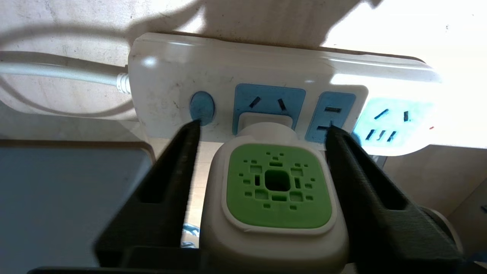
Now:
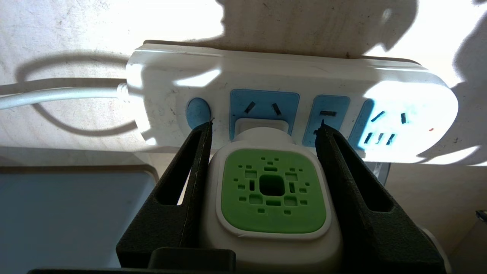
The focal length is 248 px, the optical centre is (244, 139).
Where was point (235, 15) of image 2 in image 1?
out of view
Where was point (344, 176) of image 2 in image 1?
on the gripper
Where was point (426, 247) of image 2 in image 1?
on the gripper
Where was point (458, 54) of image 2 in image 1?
out of view
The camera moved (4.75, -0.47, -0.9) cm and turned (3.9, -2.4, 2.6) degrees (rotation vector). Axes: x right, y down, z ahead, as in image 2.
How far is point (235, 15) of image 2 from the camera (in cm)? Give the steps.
Same point in image 1: out of view, so can't triangulate
Estimated depth ≈ 13.6 cm
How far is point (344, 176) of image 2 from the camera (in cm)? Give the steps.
Same point in image 1: it moves with the camera, so can't triangulate
Estimated depth ≈ 8.1 cm
